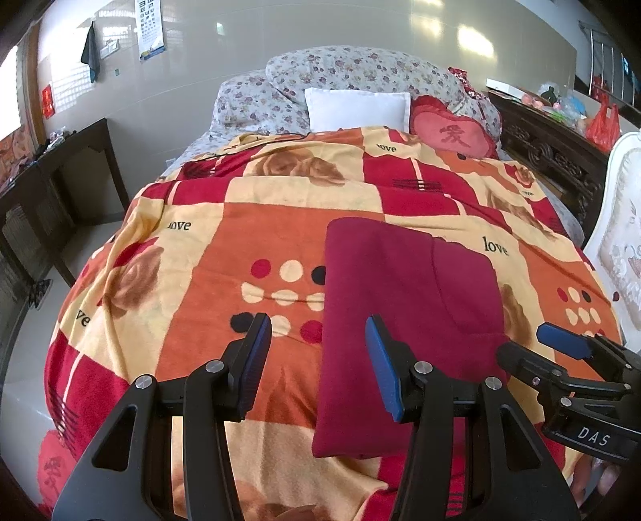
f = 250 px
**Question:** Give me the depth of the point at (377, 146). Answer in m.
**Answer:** 0.559 m

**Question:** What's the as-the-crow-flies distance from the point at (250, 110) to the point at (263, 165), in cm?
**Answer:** 56.6 cm

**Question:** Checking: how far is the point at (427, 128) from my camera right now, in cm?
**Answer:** 78.6 cm

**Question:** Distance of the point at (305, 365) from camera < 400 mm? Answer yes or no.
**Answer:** yes

